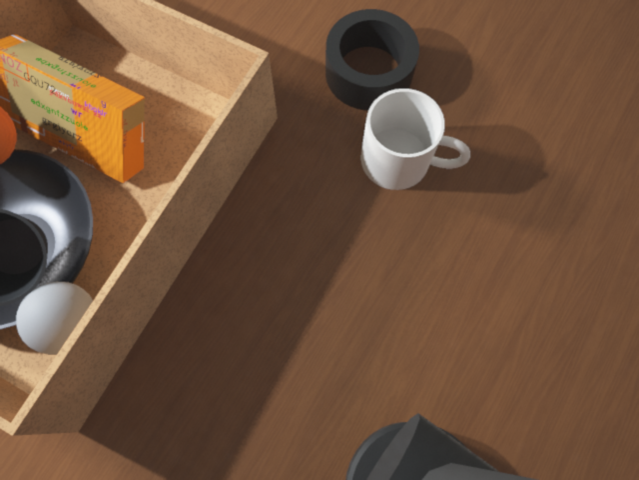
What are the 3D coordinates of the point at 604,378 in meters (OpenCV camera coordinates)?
(0.290, 0.141, 0.547)

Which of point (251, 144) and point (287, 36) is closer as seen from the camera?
point (251, 144)

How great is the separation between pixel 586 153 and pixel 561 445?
0.33m

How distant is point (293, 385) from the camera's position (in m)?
0.54

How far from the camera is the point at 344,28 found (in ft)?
2.05

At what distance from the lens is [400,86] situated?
617 mm

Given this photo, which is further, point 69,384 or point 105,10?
point 105,10

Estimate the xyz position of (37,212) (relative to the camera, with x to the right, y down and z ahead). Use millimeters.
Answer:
(-312, -30, 595)

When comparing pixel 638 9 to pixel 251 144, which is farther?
pixel 638 9

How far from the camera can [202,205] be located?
0.55m

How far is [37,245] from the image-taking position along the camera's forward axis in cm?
54.3

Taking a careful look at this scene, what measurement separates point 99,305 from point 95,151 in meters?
0.21

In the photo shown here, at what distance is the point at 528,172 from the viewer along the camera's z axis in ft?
2.03

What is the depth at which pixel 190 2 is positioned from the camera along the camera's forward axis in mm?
696

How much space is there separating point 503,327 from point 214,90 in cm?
42.7

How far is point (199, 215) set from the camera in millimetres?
558

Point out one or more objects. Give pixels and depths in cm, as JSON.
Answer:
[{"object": "ball", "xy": [51, 315], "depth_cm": 46.4}, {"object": "mug", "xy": [405, 133], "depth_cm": 63.1}, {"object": "box", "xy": [72, 108], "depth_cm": 55.6}]

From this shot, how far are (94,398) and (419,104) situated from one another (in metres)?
0.45
